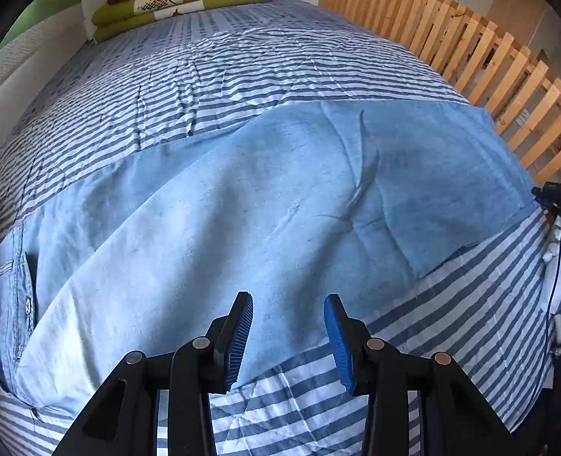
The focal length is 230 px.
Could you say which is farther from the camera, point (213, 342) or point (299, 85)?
point (299, 85)

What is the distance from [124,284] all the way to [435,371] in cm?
21.3

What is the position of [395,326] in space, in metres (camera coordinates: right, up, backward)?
(0.092, -0.078, -0.159)

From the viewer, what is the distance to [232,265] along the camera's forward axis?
0.175 m

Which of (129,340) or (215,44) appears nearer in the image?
(129,340)

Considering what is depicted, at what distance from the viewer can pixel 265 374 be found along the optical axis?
0.471ft

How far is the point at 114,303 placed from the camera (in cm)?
15.5

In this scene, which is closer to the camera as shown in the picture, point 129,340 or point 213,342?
point 213,342

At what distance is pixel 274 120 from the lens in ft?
0.782

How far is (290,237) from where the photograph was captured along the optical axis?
0.184 meters

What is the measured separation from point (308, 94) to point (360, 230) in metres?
0.214

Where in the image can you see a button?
[27,304]

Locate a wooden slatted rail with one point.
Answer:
[476, 56]

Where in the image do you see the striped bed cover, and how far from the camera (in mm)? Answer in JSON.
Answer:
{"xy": [211, 74], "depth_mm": 316}

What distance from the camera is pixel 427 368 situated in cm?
5.9

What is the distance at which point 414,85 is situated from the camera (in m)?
0.345

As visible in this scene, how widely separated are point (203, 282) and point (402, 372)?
5.80 inches

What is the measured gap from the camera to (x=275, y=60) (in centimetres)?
33.4

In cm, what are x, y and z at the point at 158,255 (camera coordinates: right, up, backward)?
(-10.0, -2.2, -17.1)

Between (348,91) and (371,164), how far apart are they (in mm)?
168

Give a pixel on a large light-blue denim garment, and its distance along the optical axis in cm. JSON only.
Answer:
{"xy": [249, 191], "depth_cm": 20.0}
